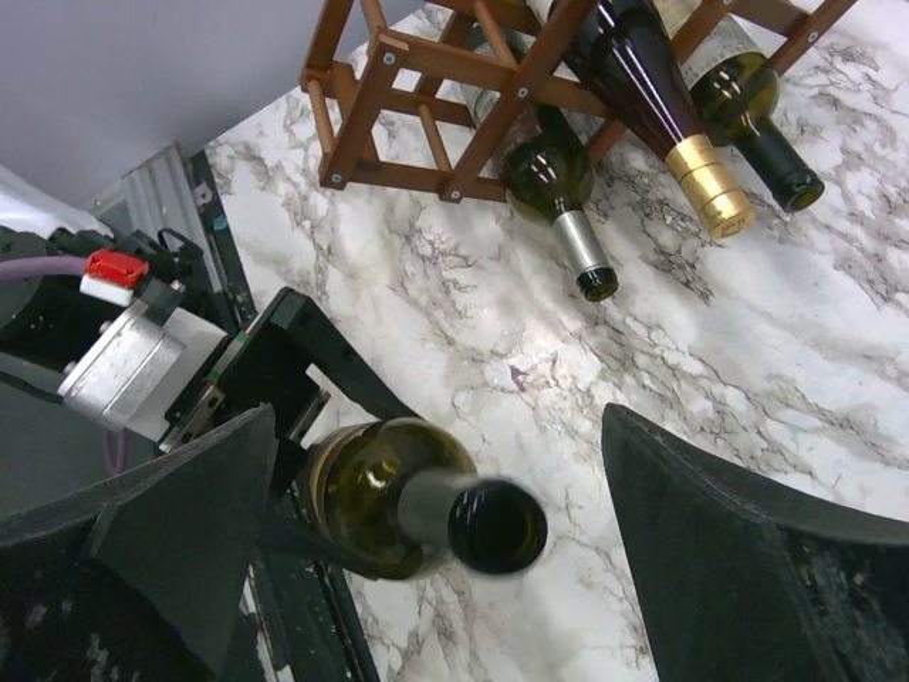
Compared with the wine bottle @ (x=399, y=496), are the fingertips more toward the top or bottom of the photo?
Top
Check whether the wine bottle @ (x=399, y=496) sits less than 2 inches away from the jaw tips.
Nope
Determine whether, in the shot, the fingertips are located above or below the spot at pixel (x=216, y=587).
Above
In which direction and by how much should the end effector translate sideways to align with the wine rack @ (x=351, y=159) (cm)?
Left: 7.3 centimeters
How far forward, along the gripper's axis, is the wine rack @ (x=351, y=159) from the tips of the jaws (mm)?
About 293 millimeters
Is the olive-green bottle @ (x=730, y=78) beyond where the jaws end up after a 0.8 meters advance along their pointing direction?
Nope
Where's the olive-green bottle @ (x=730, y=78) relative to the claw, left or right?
Right
